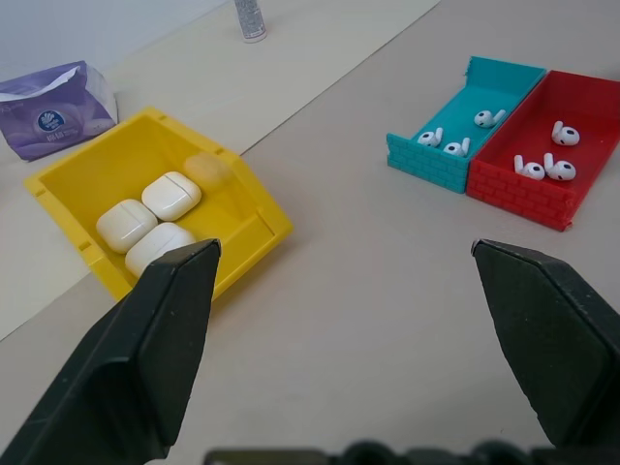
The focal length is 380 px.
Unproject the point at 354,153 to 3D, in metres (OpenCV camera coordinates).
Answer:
(0.039, -0.072, 0.345)

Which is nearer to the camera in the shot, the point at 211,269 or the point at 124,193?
the point at 211,269

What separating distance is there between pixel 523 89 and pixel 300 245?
26.0 centimetres

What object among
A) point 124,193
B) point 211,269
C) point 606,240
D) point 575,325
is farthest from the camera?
point 124,193

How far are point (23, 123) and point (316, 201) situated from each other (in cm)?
35.6

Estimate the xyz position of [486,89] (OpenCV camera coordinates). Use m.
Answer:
(0.175, -0.142, 0.375)

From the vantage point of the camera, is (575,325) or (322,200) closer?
(575,325)

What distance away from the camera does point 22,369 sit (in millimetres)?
255

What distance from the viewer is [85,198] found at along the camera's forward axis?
0.31 m

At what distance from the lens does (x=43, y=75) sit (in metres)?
0.45

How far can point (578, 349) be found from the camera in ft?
0.21

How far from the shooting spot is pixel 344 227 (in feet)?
0.94

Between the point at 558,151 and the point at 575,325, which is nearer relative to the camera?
the point at 575,325

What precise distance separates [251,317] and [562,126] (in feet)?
0.96

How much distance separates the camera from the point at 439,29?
1.597ft

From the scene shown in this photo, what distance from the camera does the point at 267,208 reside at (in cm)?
25.0

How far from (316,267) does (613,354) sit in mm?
212

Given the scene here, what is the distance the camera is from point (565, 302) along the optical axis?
0.07 m

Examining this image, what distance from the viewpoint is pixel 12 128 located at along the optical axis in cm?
42.1

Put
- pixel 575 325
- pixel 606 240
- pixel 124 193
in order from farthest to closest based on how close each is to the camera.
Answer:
pixel 124 193 > pixel 606 240 > pixel 575 325

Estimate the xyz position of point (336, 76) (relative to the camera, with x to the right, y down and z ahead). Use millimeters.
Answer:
(31, -186, 450)

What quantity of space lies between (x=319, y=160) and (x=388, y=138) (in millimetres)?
68
